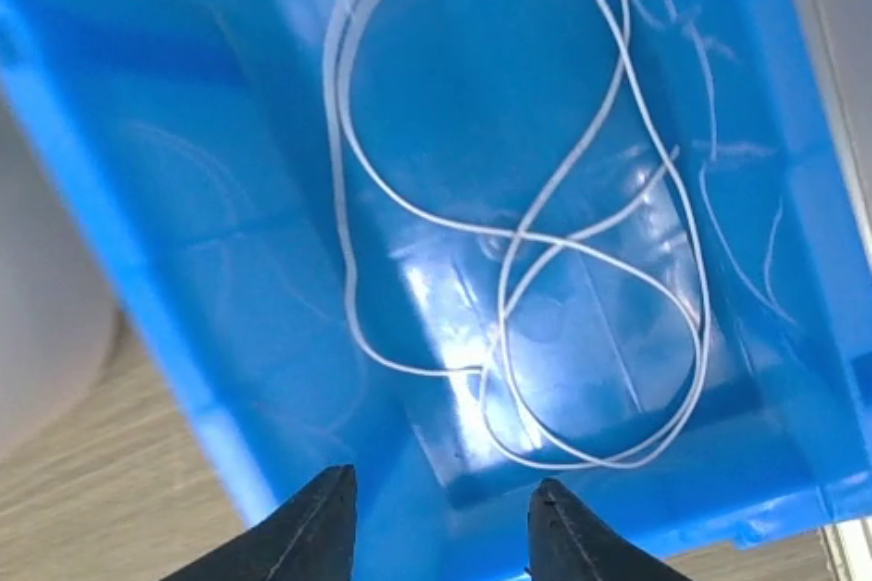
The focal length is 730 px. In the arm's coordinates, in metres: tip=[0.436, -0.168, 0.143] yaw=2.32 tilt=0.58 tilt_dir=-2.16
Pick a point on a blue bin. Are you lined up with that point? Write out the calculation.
Blue bin: pixel (211, 328)
Where the gripper would land: (495, 344)
Offset right in the image ≈ -0.062 m
Offset up in the image ≈ 0.025 m
Image right, in the arm's axes = (cos(yaw), sin(yaw)) = (cos(2.32), sin(2.32)) = (-0.681, 0.732)
Image up, in the arm's axes = (-sin(yaw), cos(yaw)) = (-0.732, -0.681)
Move = offset right × image right + offset up × image up = -0.062 × (-0.681, 0.732) + 0.025 × (-0.732, -0.681) = (0.024, -0.062) m
New position = tip + move = (0.436, -0.168) + (0.024, -0.062) = (0.460, -0.230) m
Length of the move = √(0.024² + (-0.062)²) = 0.066 m
Lined up (within 0.02 m)? 0.066 ≥ 0.02, so no
